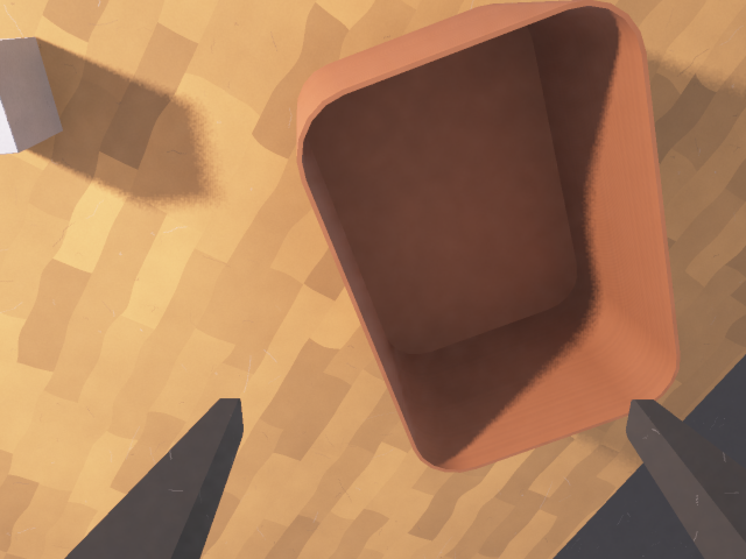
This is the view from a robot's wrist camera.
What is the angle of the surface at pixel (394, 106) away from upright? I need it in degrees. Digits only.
90

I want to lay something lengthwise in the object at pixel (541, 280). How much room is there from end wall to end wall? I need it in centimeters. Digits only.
16

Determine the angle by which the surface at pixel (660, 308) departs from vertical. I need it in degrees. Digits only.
0

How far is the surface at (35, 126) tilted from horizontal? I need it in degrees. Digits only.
90

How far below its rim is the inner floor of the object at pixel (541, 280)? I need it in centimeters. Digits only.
9

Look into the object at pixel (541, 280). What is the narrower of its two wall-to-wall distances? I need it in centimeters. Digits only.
11

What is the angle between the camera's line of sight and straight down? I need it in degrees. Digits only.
26

